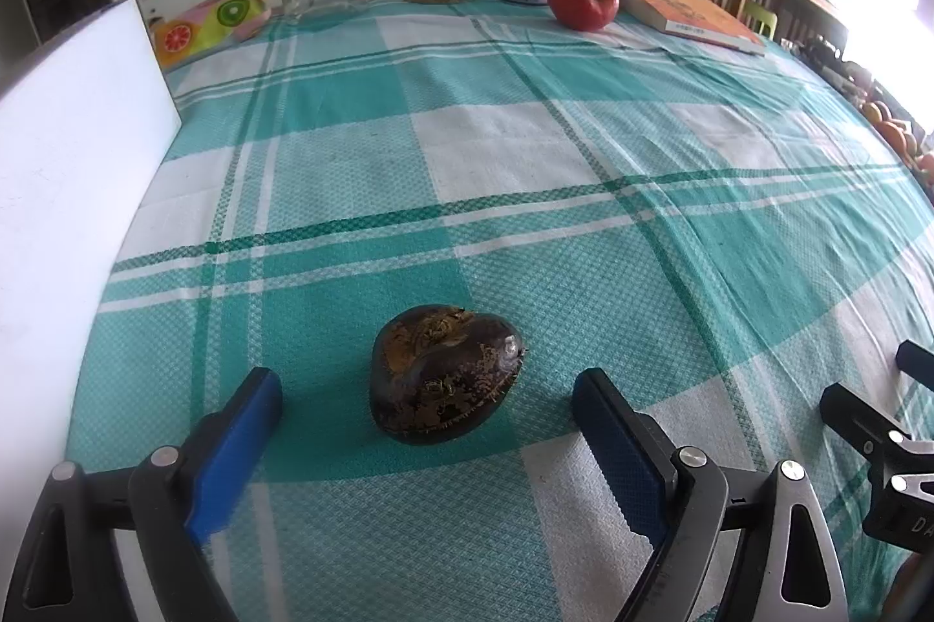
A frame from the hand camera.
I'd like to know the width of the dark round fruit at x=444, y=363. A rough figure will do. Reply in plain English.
The width of the dark round fruit at x=444, y=363 is 36 mm.
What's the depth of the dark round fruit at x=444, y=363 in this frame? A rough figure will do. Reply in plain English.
The z-distance from the camera to the dark round fruit at x=444, y=363 is 92 mm.
